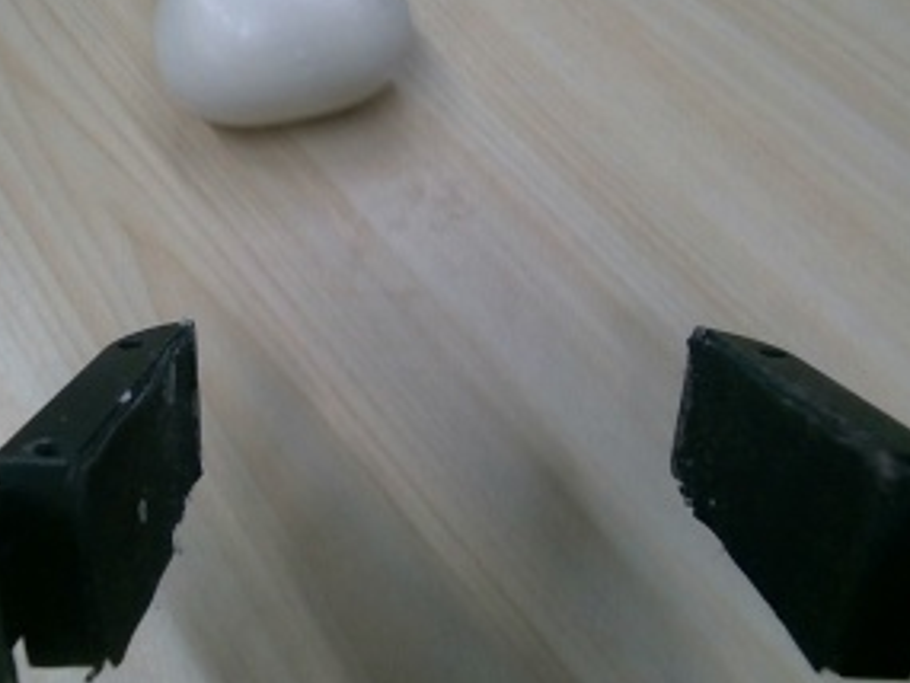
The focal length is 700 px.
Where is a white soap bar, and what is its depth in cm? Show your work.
Pixel: (282, 27)
Opposite edges: (154, 28), (410, 28)
Span in pixels = 410 - 154 = 256 px
Actual span ≈ 5.1 cm
Depth = focal length · actual span / span in pixels = 700 · 5.1 / 256 = 13.9 cm
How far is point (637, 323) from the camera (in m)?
0.14
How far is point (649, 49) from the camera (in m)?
0.16
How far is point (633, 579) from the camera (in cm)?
12.2
